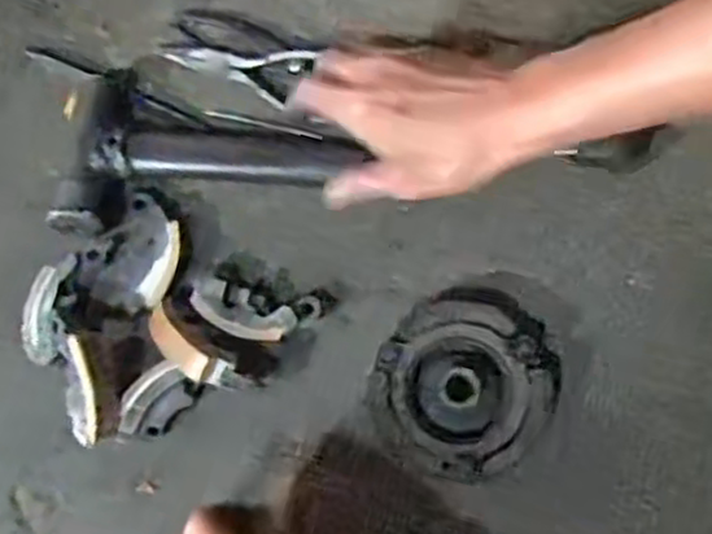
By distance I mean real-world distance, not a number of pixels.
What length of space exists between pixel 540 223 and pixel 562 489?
0.156 metres

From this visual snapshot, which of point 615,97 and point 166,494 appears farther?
point 166,494

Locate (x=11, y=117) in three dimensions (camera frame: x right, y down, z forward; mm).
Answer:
(-225, -98, 553)

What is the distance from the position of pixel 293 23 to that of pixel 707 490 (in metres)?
0.391

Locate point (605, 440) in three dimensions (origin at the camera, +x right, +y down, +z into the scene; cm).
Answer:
(14.4, 10.0, 48.5)

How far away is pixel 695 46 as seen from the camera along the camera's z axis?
34.2cm

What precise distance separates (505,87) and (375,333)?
170 mm

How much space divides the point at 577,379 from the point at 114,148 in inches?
12.29

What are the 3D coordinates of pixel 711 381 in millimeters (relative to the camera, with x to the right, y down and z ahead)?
(209, 67, 489)

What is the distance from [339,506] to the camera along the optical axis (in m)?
0.473

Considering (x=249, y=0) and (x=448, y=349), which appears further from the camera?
(x=249, y=0)

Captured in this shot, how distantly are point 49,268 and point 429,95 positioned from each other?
0.251m

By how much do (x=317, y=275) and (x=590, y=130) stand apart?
198 millimetres

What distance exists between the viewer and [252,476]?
0.484 metres

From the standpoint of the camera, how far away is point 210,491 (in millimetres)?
483

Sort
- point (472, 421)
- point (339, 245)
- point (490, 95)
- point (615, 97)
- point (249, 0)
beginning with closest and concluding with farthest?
point (615, 97) < point (490, 95) < point (472, 421) < point (339, 245) < point (249, 0)

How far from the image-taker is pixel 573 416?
1.604 feet

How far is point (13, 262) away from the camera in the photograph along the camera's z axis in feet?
1.709

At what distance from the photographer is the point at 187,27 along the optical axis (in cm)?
57.2

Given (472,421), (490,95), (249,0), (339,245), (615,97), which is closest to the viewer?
(615,97)

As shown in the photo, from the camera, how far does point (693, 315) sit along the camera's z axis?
0.500m

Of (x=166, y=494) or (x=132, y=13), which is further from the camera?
(x=132, y=13)

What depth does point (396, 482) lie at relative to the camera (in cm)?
47.9
